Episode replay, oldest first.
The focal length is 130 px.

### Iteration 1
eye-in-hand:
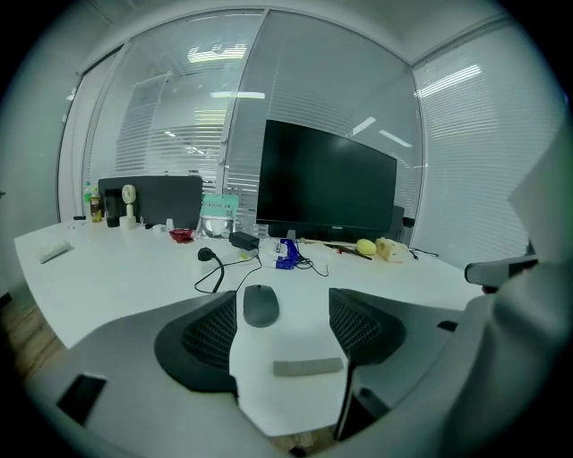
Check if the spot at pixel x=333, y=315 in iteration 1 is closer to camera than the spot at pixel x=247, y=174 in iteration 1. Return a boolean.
true


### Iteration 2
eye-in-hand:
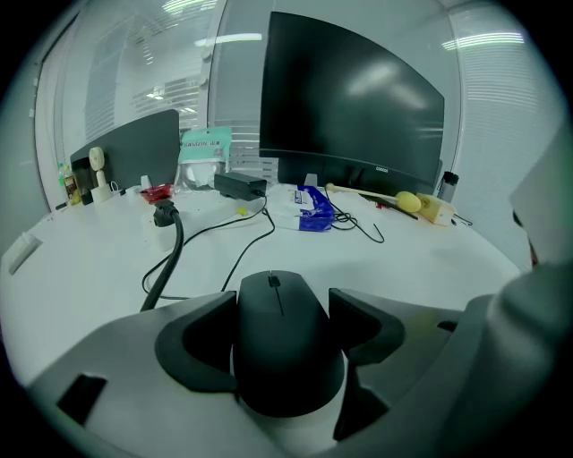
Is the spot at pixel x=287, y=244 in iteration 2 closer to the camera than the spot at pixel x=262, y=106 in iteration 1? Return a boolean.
true

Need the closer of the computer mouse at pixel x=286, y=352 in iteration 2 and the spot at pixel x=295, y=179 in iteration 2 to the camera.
the computer mouse at pixel x=286, y=352 in iteration 2

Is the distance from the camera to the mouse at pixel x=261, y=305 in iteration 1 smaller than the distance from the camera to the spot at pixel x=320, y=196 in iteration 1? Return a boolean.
true

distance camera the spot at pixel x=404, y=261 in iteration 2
6.4 inches

